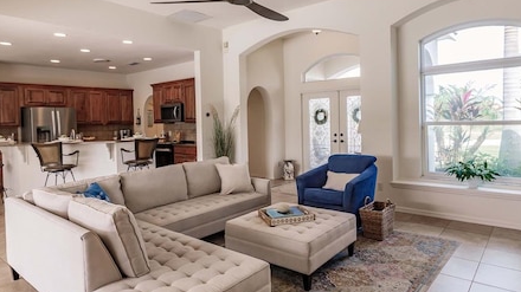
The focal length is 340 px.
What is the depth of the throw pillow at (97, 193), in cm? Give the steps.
Endpoints: (81, 193), (109, 198)
Real size ≈ 27.4 cm
Size in pixels = √((109 - 81)² + (198 - 193)²) = 28 px
Distance from the camera = focal length × real size / size in pixels = 340 × 27.4 / 28 = 332.7 cm
